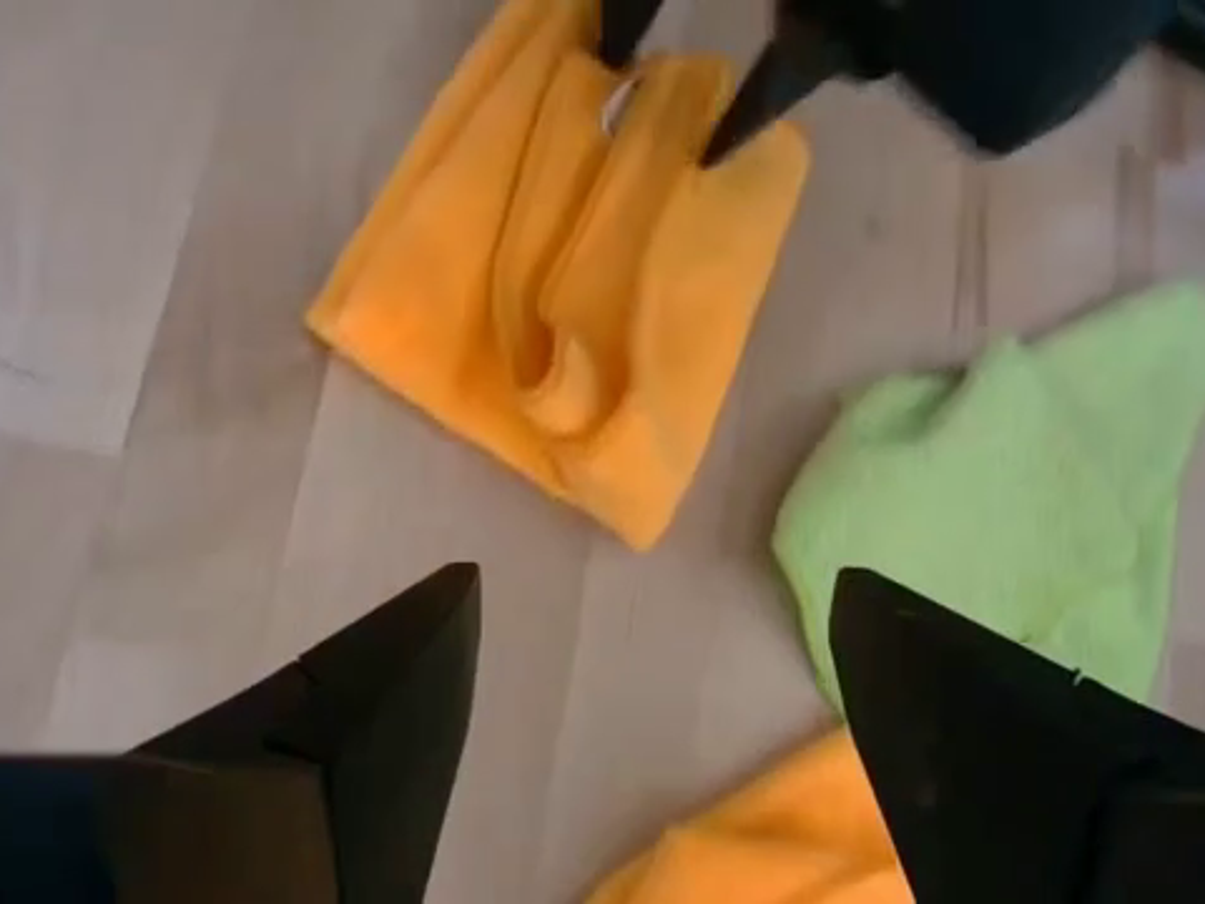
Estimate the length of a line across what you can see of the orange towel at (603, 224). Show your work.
Actual span ≈ 15.1 cm
Endpoints: (472, 441), (704, 59)
Apparent span = √((704 − 472)² + (441 − 59)²) = 447 px
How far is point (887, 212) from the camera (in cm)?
33.1
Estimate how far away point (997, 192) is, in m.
0.355
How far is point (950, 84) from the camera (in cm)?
17.2
